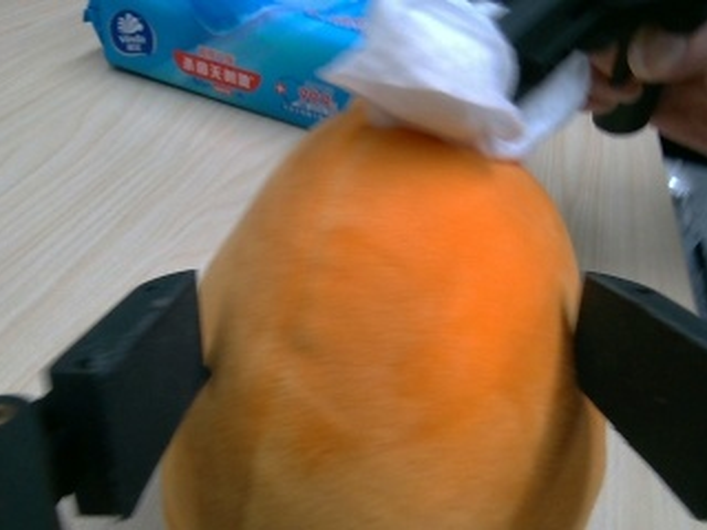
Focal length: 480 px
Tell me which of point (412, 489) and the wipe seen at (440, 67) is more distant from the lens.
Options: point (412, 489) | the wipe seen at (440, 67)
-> the wipe seen at (440, 67)
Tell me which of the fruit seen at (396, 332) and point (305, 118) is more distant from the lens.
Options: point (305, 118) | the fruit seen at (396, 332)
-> point (305, 118)
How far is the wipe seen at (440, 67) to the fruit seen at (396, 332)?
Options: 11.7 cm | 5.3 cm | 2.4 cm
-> 5.3 cm
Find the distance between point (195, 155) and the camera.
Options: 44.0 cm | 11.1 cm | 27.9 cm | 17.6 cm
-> 27.9 cm
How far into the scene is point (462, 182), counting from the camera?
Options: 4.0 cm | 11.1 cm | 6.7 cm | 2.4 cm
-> 11.1 cm
